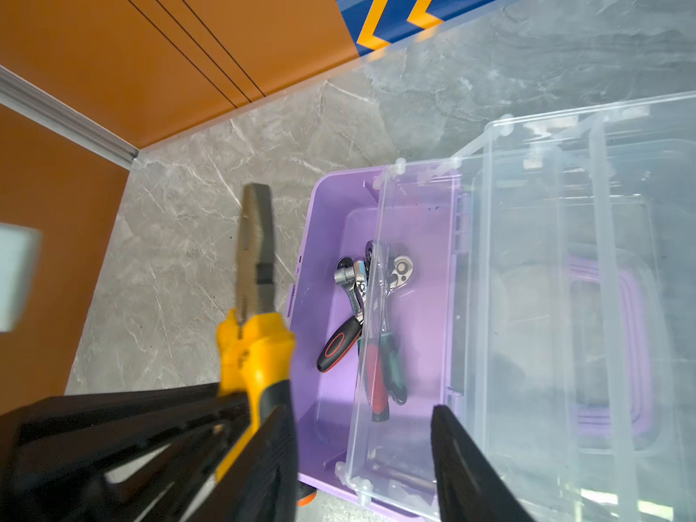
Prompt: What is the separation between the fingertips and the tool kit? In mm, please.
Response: 243 mm, roughly.

